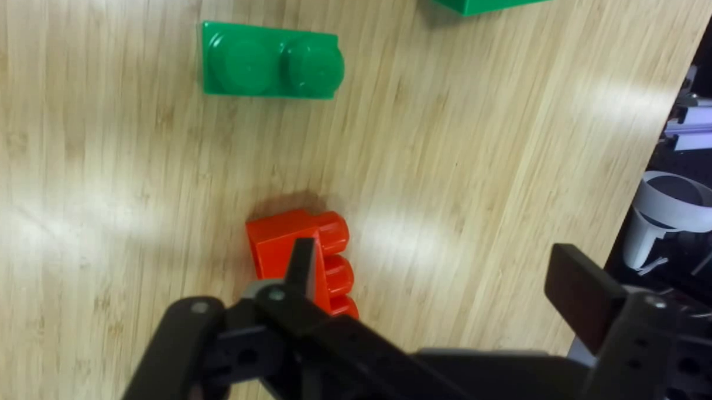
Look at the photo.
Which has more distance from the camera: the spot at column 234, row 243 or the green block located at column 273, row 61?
The spot at column 234, row 243 sits farther back.
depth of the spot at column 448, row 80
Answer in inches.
Somewhere near 11.1 in.
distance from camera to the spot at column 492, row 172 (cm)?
I'd estimate 32.3 cm.
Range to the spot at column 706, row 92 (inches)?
18.2 in.
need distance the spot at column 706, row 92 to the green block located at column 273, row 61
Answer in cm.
Around 50.0 cm, point to point.
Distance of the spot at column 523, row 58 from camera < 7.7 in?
No
